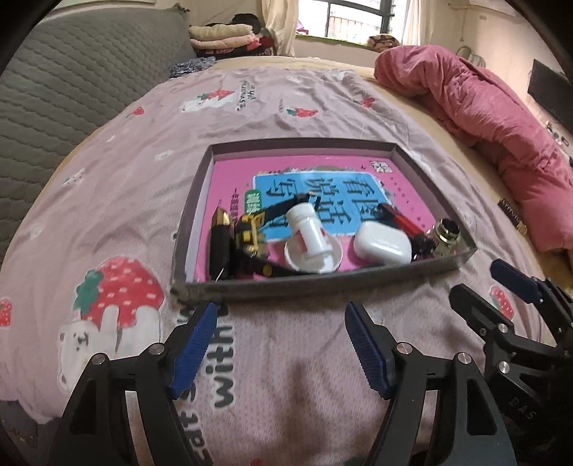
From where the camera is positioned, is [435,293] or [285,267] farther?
[435,293]

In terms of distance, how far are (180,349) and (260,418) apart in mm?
108

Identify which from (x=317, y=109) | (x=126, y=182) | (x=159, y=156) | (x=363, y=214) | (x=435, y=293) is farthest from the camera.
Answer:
(x=317, y=109)

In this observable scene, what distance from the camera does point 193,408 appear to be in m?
0.12

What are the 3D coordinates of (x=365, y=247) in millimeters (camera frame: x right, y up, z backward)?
(75, -1, -191)

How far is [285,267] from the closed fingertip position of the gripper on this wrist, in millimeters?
41

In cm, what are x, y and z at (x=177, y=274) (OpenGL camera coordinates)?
(-8.4, -2.3, -16.2)

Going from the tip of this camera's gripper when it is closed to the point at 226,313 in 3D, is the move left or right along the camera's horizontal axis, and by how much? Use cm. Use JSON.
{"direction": "left", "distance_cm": 4.7}

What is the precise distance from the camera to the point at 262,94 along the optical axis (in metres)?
0.50

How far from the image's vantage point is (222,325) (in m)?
0.17

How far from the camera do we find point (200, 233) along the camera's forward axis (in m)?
0.22

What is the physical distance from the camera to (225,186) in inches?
10.67

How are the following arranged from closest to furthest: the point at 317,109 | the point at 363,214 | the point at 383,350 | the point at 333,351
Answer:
the point at 383,350
the point at 333,351
the point at 363,214
the point at 317,109

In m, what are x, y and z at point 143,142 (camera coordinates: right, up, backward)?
(-0.287, 0.213, -0.351)

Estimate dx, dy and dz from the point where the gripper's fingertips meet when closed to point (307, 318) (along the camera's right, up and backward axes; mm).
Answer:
(22, -27, -52)

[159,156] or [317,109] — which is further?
[317,109]

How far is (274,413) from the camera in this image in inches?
5.12

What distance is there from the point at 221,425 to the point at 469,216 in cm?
41.5

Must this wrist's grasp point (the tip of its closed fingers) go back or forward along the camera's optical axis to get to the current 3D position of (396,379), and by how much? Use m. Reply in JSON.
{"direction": "back", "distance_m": 0.071}

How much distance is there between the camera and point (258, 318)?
17.9 cm

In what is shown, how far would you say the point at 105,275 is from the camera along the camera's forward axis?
181mm

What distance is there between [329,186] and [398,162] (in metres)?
0.15

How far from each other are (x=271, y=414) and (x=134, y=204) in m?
0.28

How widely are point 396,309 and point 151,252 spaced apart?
256 millimetres

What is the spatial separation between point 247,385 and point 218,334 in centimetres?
4.8

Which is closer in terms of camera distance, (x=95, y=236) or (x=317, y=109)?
(x=95, y=236)

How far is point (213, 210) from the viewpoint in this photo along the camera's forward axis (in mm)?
243
